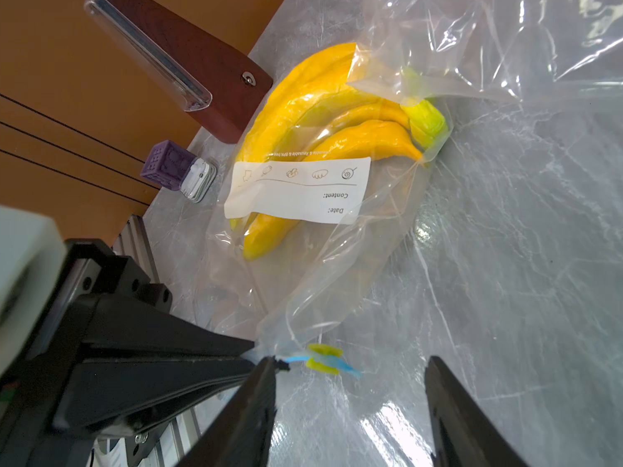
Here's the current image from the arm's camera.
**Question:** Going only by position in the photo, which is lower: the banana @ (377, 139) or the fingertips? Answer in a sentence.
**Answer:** In the photo, the fingertips appear lower than the banana @ (377, 139).

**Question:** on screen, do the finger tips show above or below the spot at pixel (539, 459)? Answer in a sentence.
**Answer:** The finger tips appear above the spot at pixel (539, 459) in the picture.

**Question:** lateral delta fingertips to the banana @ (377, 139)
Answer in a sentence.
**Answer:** To line the gripper up with the banana @ (377, 139), it needs to move 0.019 m right.

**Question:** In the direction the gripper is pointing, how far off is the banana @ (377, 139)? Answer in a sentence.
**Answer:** The remaining forward travel before the fingers are even with the banana @ (377, 139) is 0.153 m.

